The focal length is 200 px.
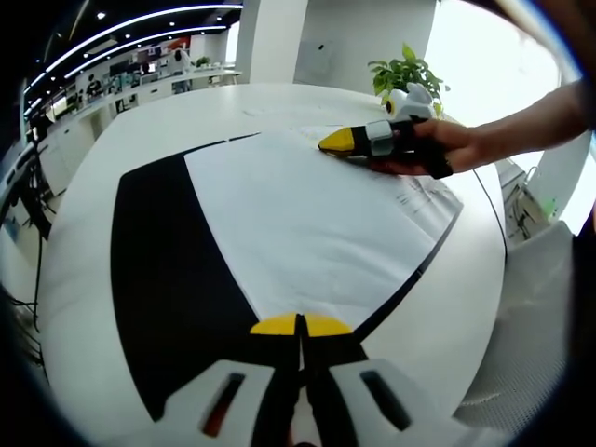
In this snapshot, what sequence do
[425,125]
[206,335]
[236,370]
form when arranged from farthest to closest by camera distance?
[425,125], [206,335], [236,370]

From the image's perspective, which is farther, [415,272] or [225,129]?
[225,129]

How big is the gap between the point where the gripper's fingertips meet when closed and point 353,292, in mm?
43

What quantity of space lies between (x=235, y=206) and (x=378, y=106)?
3.249 feet

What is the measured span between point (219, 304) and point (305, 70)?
3.718 meters

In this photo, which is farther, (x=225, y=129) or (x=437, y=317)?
(x=225, y=129)

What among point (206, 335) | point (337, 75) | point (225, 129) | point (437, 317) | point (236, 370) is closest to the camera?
point (236, 370)

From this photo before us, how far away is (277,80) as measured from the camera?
2.308 meters

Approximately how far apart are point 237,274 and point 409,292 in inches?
5.70

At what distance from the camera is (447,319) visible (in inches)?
5.04

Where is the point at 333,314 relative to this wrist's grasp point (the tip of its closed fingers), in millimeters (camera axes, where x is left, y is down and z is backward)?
(-20, 4, -9)

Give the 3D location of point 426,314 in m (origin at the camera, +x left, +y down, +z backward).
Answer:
(-0.111, 0.080, -0.133)

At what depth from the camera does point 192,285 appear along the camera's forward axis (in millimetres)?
123

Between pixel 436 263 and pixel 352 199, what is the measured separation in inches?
4.70

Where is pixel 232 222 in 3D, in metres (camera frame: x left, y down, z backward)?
(0.061, -0.001, -0.169)

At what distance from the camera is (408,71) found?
22.55 inches

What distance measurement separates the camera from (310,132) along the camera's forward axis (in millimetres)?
322

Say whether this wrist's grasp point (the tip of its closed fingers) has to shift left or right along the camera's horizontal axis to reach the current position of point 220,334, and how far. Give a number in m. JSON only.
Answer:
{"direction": "left", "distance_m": 0.055}

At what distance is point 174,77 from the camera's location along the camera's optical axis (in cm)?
159.3

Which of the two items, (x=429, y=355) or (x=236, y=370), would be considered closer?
(x=236, y=370)

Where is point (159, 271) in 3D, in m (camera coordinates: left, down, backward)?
(0.112, 0.038, -0.124)

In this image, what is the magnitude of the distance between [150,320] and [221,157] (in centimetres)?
21.5

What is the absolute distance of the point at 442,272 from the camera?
0.166 m

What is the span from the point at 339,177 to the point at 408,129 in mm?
115

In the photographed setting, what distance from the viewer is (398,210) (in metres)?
0.207

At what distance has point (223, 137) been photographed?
0.293m

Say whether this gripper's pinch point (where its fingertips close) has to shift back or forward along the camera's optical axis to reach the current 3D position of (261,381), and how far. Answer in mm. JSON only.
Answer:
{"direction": "back", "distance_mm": 67}
